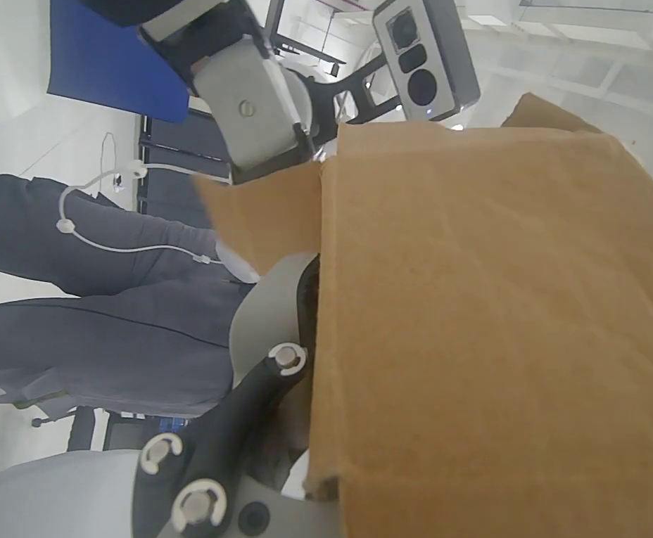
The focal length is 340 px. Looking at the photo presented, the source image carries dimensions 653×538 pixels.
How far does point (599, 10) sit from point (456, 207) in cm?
635.4

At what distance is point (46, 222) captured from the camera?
2.137ft

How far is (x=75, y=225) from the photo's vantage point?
663mm

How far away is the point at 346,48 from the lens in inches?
301.98

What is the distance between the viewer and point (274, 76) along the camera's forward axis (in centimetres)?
18.0

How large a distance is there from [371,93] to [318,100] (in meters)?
0.04

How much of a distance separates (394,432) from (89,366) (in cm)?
69.3

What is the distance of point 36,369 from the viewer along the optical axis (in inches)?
21.99

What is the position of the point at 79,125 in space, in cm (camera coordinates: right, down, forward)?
(-180.3, -105.0, 245.0)

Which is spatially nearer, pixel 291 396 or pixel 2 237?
pixel 291 396

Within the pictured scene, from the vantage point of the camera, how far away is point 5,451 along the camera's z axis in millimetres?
1688

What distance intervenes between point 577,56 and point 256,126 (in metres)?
6.64

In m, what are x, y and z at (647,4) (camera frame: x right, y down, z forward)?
(3.932, -3.271, 3.774)

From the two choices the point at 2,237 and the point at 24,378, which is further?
the point at 2,237

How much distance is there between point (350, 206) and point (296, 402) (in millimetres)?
51

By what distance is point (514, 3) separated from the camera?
194.18 inches

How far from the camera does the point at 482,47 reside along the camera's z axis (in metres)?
5.87

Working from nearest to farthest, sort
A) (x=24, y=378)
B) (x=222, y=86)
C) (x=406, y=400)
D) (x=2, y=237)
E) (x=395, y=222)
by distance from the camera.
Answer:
(x=406, y=400), (x=395, y=222), (x=222, y=86), (x=24, y=378), (x=2, y=237)

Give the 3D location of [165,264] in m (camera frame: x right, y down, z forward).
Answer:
(-0.324, -0.010, 0.681)

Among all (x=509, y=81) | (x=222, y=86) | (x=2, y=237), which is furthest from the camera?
(x=509, y=81)

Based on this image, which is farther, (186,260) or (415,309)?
(186,260)

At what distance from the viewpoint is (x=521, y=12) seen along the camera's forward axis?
16.305 ft

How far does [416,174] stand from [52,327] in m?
0.69
